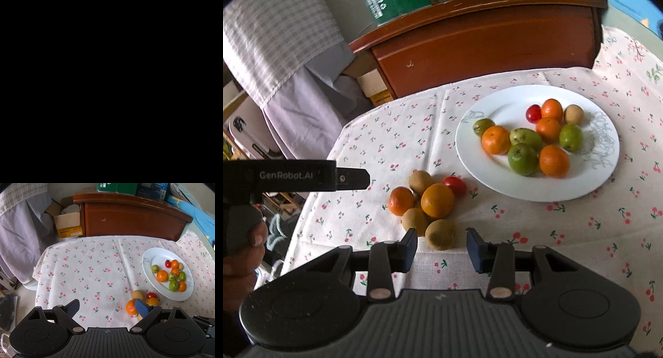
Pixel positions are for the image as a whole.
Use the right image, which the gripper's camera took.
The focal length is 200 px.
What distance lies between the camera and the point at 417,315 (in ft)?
0.16

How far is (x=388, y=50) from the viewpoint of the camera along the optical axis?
31.9cm

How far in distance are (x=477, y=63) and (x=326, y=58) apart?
1.450ft

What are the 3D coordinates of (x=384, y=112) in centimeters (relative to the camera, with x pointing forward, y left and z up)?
(39.7, 11.7, 15.0)

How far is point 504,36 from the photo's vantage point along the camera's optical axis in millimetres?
272

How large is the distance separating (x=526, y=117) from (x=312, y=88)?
53.8 centimetres

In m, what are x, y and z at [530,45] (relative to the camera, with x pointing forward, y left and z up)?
(0.275, -0.159, 0.247)

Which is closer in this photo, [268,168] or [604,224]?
[268,168]

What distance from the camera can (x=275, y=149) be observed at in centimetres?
59.2

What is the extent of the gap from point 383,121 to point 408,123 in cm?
7.1

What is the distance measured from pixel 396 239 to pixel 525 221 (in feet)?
0.42

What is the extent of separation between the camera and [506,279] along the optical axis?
65mm

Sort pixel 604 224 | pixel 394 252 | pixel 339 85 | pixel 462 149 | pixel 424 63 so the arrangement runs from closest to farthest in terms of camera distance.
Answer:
pixel 394 252 < pixel 604 224 < pixel 462 149 < pixel 424 63 < pixel 339 85

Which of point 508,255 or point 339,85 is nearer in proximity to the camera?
point 508,255

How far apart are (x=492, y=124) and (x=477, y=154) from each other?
42 millimetres

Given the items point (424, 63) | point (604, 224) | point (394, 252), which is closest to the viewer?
point (394, 252)

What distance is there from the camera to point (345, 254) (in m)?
0.08

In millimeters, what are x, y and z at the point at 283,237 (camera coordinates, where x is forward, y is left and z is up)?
(586, 598, -199)

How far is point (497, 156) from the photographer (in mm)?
218

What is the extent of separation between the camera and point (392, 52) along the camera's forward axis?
1.059 feet

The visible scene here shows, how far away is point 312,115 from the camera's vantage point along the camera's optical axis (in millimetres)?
496

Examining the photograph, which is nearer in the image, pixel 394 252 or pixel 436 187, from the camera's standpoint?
pixel 394 252

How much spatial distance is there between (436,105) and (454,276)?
286mm
